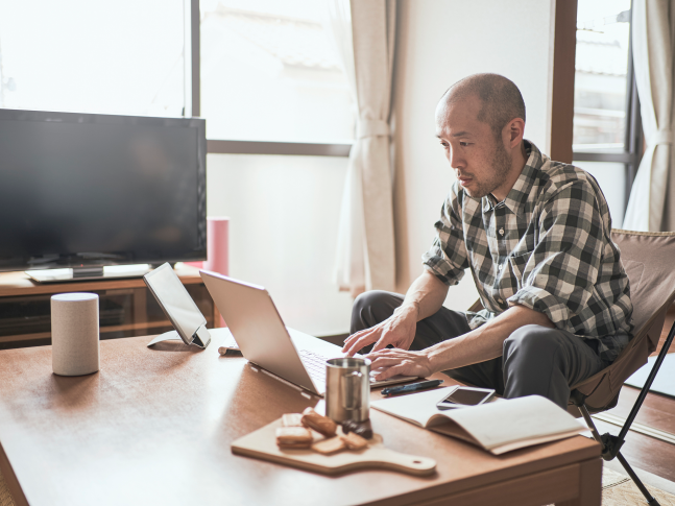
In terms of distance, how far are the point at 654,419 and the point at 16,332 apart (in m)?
2.27

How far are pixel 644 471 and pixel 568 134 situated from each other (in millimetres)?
1280

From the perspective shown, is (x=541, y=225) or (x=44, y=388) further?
(x=541, y=225)

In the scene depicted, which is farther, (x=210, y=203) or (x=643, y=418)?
(x=210, y=203)

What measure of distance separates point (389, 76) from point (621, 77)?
6.49ft

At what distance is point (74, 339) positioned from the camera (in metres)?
1.20

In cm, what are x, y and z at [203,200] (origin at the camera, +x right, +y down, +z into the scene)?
(-55, -21, 260)

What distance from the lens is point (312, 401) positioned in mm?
1064

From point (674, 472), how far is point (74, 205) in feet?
7.16

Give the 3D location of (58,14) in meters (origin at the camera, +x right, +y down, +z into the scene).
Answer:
(-1.17, -1.01, 2.66)

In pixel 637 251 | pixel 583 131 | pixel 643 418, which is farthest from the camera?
pixel 583 131

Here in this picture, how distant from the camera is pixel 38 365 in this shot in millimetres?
1286

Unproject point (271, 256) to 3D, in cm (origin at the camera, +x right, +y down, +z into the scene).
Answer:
(-33, 2, 323)

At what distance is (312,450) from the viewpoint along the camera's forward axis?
0.82 meters

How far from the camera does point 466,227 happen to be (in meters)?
1.74

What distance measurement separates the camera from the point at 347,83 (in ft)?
10.7

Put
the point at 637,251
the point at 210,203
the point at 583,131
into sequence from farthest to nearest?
the point at 583,131
the point at 210,203
the point at 637,251

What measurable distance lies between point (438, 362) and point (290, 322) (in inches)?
83.1

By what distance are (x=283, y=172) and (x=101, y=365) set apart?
206 cm

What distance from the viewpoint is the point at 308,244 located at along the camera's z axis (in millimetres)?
3323

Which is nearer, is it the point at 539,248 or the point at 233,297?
the point at 233,297

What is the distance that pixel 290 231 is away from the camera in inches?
129

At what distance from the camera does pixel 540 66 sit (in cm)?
253
